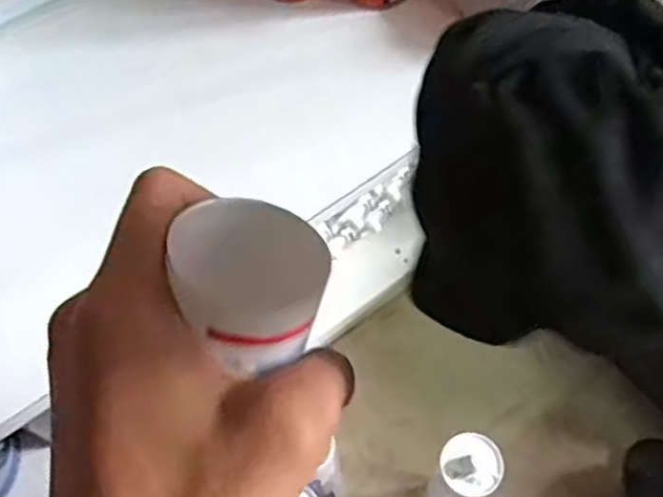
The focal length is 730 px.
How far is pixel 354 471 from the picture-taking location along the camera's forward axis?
2.491 feet

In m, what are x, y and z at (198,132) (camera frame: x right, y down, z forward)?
(-0.124, -0.109, 0.681)

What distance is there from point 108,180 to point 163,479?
51.8cm

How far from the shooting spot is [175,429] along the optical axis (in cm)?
20.1

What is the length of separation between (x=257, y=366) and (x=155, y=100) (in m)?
0.489

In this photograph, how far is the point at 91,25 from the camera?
60.0 cm

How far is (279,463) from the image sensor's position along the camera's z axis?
20.0 cm

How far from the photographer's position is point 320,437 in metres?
0.204

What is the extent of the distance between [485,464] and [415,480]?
20.9 centimetres

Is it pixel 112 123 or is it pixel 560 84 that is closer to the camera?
pixel 560 84

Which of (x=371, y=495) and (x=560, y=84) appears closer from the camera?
(x=560, y=84)

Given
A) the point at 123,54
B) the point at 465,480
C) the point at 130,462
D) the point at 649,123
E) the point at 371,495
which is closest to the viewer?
the point at 649,123

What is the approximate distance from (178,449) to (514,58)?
5.26 inches

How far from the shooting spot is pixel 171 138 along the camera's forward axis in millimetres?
675

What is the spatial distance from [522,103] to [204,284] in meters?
0.114

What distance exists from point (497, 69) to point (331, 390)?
10.8 centimetres

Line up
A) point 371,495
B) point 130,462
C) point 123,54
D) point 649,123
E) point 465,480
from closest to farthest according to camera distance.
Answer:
1. point 649,123
2. point 130,462
3. point 465,480
4. point 123,54
5. point 371,495

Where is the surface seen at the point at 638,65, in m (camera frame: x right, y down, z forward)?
(0.074, -0.044, 0.172)

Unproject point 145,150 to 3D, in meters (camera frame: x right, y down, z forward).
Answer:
(-0.170, -0.090, 0.671)

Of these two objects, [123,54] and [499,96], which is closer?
[499,96]

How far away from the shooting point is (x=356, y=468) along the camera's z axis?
2.494ft

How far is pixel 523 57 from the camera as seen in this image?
0.473ft

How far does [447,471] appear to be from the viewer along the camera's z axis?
567 mm
